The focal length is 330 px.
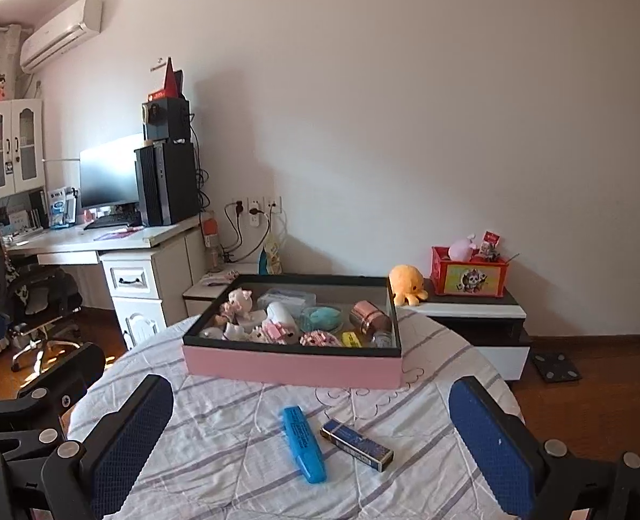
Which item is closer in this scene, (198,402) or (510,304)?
(198,402)

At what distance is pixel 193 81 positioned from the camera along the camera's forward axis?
1.468 m

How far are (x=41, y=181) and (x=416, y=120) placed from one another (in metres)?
2.522

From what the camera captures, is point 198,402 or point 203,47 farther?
point 203,47

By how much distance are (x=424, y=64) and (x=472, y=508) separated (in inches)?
63.46

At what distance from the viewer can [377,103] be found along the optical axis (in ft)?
4.560

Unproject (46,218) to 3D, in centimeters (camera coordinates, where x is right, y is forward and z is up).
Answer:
(-201.1, 181.7, 35.3)

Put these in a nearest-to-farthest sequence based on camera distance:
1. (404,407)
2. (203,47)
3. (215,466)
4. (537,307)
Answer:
(215,466), (404,407), (203,47), (537,307)

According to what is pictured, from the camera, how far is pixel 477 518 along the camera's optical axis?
0.190 meters

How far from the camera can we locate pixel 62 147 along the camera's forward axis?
1691mm

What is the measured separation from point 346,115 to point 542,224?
110.8 centimetres

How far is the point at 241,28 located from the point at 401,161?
106.3 centimetres

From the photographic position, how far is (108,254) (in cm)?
118.4

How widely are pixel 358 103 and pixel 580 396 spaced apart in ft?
5.796

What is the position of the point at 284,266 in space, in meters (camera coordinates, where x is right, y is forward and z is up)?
(-0.178, 1.674, -0.034)

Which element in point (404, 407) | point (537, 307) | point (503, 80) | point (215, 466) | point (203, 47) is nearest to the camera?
point (215, 466)

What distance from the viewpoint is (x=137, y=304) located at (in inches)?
48.82

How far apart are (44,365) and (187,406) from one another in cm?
185.2

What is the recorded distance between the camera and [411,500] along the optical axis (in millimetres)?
221

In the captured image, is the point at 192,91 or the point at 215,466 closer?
the point at 215,466

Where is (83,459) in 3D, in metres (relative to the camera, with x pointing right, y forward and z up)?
(-0.060, 0.056, -0.049)

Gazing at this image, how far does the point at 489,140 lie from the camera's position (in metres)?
1.346

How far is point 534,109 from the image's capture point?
4.107 feet
